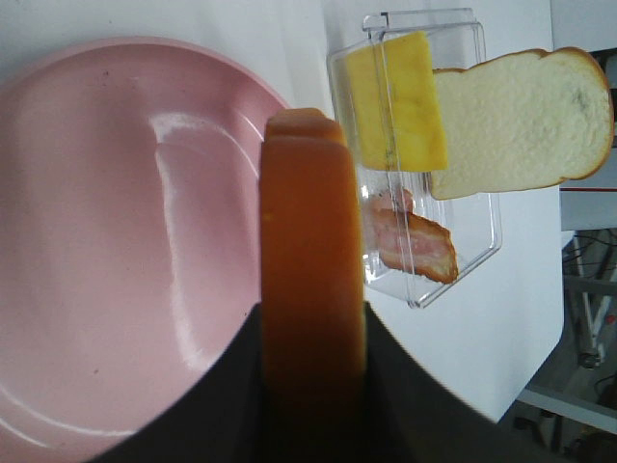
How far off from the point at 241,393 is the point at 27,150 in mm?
171

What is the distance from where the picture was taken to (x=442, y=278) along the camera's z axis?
0.986ft

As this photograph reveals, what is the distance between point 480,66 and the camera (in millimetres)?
360

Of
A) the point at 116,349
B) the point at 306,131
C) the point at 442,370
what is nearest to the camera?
the point at 306,131

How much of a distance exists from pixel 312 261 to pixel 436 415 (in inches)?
1.20

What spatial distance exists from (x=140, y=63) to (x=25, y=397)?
154 mm

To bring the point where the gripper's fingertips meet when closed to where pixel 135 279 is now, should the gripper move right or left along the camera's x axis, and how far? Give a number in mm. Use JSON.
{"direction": "left", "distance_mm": 85}

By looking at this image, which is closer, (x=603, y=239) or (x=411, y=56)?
(x=411, y=56)

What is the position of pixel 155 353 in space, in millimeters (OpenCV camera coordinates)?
(-78, 74, 247)

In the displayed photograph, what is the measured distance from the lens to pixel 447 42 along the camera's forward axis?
382 mm

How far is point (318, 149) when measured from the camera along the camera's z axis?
0.093 metres

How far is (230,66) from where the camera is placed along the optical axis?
0.237 meters

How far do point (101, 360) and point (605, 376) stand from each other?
4.479 m

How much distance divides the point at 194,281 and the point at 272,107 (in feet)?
0.340

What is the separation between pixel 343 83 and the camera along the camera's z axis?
33.1 centimetres

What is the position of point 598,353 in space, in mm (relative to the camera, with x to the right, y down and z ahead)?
(2061, 1010, 3396)

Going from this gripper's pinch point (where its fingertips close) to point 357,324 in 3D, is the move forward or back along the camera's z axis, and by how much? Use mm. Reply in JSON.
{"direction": "back", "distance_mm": 37}

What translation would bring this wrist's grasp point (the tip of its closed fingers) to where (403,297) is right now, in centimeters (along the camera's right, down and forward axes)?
(6.7, 2.9, 21.1)

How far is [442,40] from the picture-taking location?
0.384 m

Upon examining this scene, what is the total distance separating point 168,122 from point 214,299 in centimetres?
10.0

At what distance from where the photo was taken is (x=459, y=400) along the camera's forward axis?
0.248 ft

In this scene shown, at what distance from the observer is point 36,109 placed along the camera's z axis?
20.0 cm

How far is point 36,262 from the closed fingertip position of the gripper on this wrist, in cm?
14.5

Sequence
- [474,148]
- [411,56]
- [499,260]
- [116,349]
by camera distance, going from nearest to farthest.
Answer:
[116,349], [411,56], [474,148], [499,260]

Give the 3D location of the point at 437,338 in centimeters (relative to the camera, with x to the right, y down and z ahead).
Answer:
(12.3, 12.0, 45.2)

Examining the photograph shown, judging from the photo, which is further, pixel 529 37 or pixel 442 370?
pixel 529 37

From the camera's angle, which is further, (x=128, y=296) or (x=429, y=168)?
(x=429, y=168)
